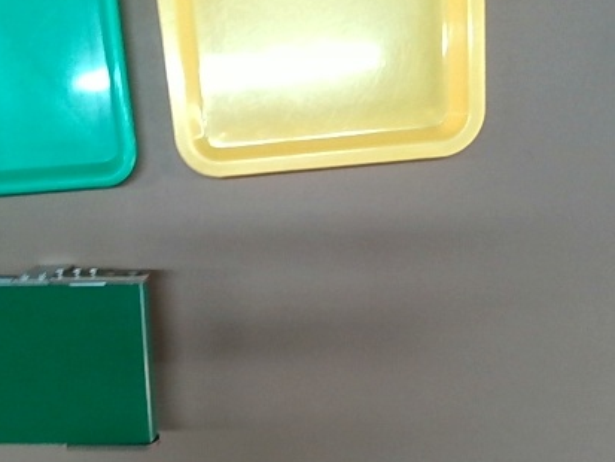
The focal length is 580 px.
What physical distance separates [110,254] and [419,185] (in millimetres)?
294

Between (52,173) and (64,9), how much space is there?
0.142m

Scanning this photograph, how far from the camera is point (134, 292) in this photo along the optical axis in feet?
1.564

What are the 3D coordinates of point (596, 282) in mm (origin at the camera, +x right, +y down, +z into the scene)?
(272, 50, 563)

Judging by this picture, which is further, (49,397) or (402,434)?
(402,434)

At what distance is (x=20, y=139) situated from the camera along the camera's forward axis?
0.514 metres

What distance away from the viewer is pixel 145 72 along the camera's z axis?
0.512 m

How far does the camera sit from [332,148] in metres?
0.518

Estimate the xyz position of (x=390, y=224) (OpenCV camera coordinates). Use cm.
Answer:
(7.6, -0.5, 54.4)

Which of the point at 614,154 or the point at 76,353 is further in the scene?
the point at 614,154

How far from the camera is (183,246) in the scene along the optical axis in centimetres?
53.7

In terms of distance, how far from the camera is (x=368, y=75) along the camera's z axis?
1.721 feet

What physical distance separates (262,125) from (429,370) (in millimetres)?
284

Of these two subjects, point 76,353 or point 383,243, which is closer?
point 76,353

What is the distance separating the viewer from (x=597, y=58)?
532 millimetres

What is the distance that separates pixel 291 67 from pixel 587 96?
262mm

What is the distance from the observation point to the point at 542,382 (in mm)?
576

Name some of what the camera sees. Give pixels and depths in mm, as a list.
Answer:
- yellow tray (317, 38): 517 mm
